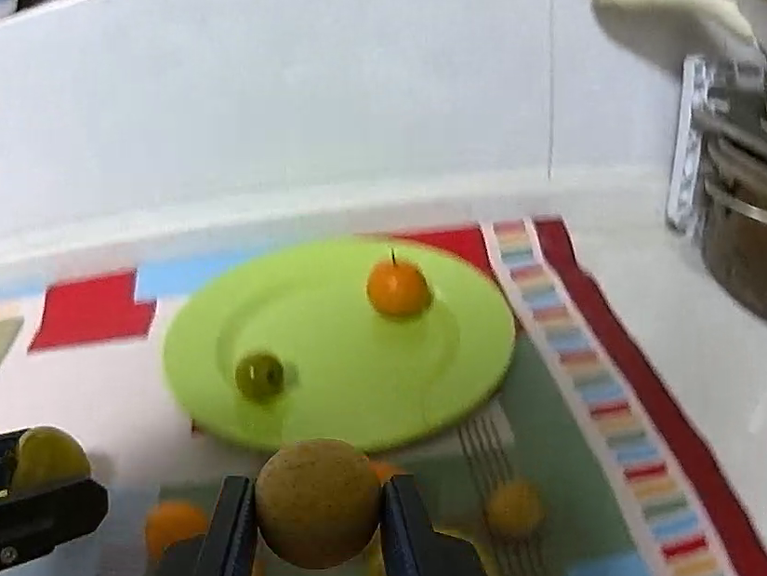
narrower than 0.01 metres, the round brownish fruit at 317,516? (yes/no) No
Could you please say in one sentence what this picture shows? A gripper holds a round, brownish item in front of a green plate with a small orange fruit and a small green fruit on it, set on a colourful patterned cloth with a fork and other round items nearby.
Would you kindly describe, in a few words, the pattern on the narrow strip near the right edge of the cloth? Multicoloured stripes
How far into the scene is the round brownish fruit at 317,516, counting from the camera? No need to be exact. I'd say 0.11 metres.
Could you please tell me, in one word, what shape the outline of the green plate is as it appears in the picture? Oval
